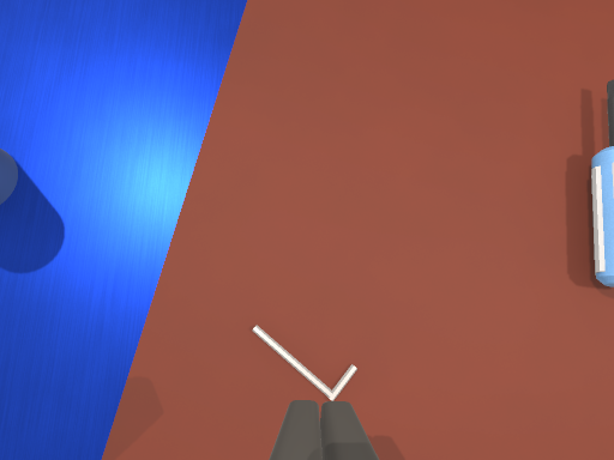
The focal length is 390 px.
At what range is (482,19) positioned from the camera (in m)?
0.220

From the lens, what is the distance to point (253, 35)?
0.688 feet

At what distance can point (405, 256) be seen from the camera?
187 millimetres

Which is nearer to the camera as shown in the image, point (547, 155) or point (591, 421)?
point (591, 421)

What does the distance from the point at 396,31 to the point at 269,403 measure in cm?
20.4

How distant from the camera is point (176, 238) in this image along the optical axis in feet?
0.602

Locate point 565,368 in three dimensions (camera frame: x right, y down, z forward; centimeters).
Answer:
(12.1, 6.5, 18.0)

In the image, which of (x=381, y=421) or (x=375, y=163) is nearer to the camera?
(x=381, y=421)

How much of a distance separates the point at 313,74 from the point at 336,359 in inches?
5.75

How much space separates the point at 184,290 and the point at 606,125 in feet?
0.777

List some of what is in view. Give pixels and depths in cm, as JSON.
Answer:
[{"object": "hex key", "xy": [304, 369], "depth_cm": 17.1}]

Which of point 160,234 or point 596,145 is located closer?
point 160,234

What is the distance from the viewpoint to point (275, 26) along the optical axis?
0.212 meters

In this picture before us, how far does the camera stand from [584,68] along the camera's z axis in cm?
21.6

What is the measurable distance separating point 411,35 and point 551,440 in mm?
213

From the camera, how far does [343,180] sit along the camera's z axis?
0.194 m

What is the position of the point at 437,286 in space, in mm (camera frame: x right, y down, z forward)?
(62, 27, 185)

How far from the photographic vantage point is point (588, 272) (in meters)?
0.191
